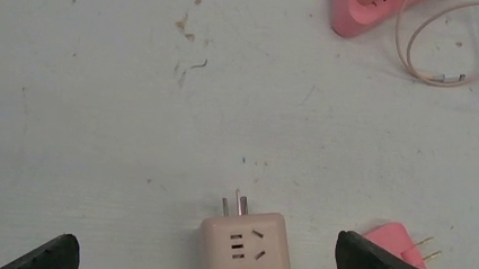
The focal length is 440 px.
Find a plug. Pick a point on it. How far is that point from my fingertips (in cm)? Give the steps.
Where the fingertips would meet: pixel (208, 239), depth ~ 14.8 cm
Plug: pixel (246, 261), depth ~ 28.2 cm
Forward = object depth - fingertip depth = 28.2 - 14.8 = 13.4 cm
Right of the fingertips ~ 1.7 cm
Down from the fingertips ~ 3.6 cm
Total distance = sqrt(forward**2 + right**2 + down**2) = sqrt(13.4**2 + 1.7**2 + 3.6**2) = 14.0 cm
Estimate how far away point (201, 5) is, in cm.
38.9
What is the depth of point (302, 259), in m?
0.345
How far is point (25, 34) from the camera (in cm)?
35.7
